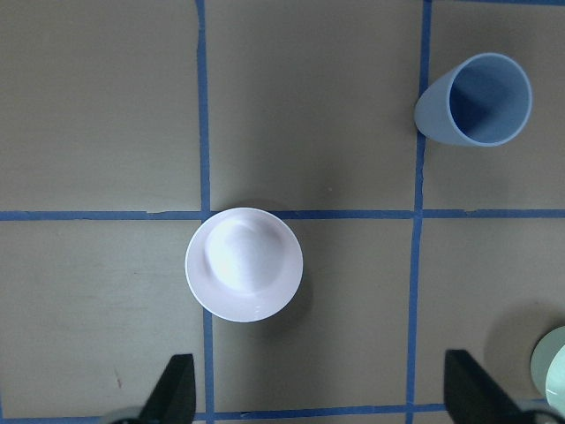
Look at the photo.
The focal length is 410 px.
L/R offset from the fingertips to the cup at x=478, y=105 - 7.2 inches to the right
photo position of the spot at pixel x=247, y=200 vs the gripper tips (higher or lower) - higher
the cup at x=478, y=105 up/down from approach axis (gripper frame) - 5.4 inches up
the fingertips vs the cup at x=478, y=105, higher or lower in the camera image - lower
